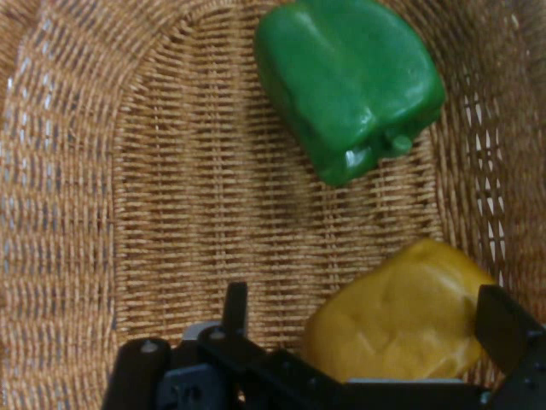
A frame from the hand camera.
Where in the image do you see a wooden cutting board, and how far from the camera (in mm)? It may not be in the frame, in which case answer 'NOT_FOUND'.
NOT_FOUND
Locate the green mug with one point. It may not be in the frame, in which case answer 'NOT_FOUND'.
NOT_FOUND
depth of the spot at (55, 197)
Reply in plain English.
Depth: 256 mm.
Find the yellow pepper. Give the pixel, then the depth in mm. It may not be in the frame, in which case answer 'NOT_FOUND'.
(401, 315), 190 mm
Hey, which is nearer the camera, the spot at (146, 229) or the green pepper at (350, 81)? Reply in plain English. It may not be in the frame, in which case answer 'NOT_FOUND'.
The green pepper at (350, 81).
